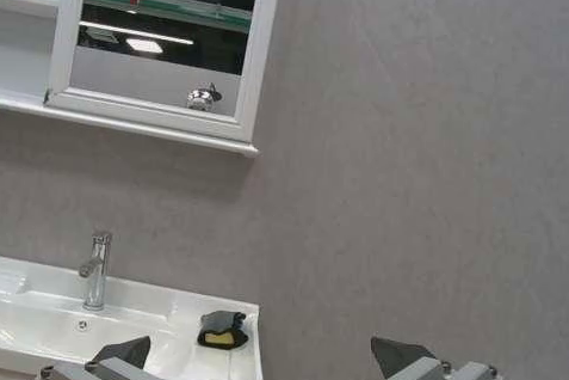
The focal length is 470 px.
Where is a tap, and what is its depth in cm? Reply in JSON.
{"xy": [92, 270], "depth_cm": 107.1}
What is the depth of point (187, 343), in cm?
101.8
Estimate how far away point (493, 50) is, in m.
1.12
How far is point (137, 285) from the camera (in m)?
1.17
